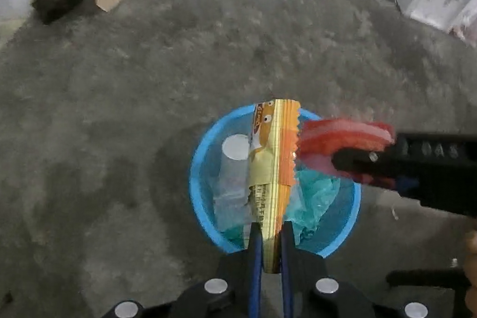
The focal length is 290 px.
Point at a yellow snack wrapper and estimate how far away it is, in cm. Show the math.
Location: (272, 166)
Endpoints: (248, 184), (291, 187)
Apparent span = √((291 - 248)² + (187 - 184)²) = 43 px
Physical span ≈ 2.1 cm
Distance from the camera = focal length · physical span / apparent span = 290 · 2.1 / 43 = 14.2 cm
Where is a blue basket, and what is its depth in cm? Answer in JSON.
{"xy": [198, 200], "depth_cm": 37.5}
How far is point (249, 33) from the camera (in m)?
0.763
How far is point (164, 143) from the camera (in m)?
0.610
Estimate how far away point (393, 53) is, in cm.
85.8
